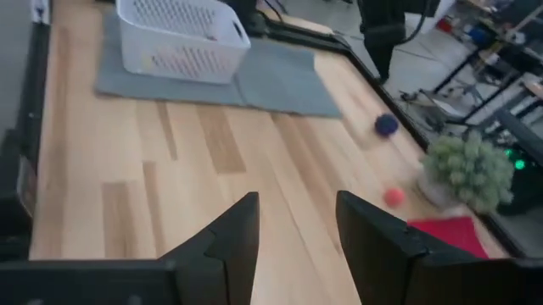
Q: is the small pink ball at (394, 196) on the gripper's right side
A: yes
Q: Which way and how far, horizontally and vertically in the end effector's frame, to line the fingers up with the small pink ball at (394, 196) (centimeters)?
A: 19.8 cm right, then 17.6 cm down
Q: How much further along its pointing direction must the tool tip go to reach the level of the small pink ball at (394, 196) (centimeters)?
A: about 31.7 cm
